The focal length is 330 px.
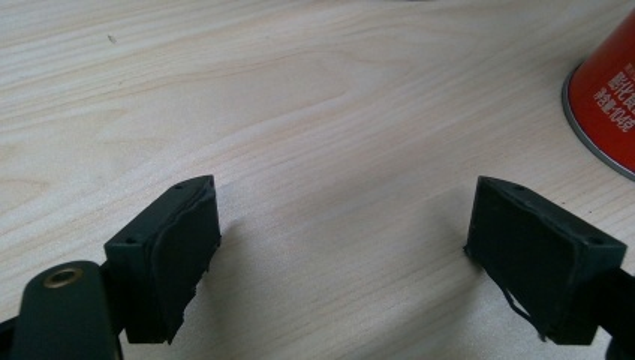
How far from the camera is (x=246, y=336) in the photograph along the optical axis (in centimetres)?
9.3

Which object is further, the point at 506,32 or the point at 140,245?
the point at 506,32

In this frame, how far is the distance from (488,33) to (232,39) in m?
0.122

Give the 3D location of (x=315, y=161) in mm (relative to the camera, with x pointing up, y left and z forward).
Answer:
(7, 1, 121)

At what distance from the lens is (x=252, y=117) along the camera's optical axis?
0.427 ft

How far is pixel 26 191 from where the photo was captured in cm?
11.4

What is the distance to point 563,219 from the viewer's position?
67mm

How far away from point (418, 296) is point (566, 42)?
14.3 cm

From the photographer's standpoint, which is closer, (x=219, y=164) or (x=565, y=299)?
(x=565, y=299)

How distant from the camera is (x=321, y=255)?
0.341ft

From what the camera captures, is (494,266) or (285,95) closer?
(494,266)

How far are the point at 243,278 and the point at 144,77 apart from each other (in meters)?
0.100

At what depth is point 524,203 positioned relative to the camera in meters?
0.073

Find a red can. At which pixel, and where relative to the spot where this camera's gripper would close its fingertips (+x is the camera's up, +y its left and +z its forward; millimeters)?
(607, 96), offset (37, -94, 1)

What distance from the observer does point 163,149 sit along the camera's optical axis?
12.3cm

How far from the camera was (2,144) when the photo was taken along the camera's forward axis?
0.123 m

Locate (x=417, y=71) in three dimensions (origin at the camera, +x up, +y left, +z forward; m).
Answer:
(0.048, -0.044, 0.143)

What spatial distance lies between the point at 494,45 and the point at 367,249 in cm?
11.8
